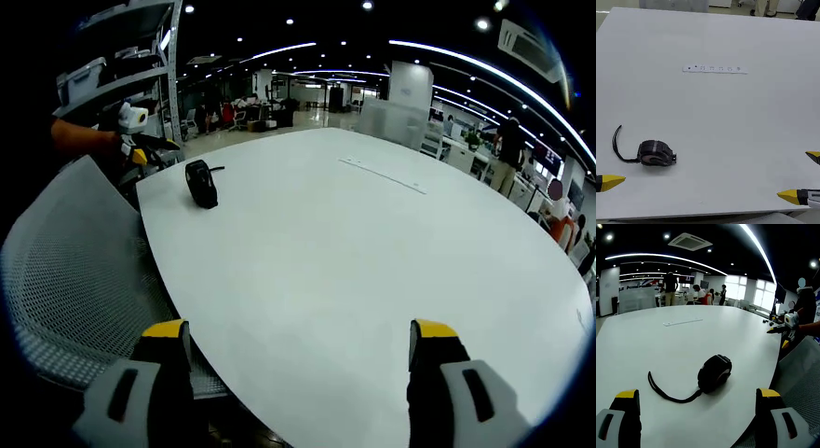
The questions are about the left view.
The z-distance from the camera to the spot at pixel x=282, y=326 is 19 centimetres.
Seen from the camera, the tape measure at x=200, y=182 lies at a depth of 34 centimetres.
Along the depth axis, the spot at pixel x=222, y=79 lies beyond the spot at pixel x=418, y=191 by 396 centimetres.
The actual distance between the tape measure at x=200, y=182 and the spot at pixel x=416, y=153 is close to 101 centimetres.
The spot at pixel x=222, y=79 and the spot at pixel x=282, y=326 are 690 centimetres apart.
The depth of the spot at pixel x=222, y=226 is 32 centimetres.
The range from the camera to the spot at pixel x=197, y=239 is 29 centimetres.
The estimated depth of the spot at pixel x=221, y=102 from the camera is 451 centimetres.
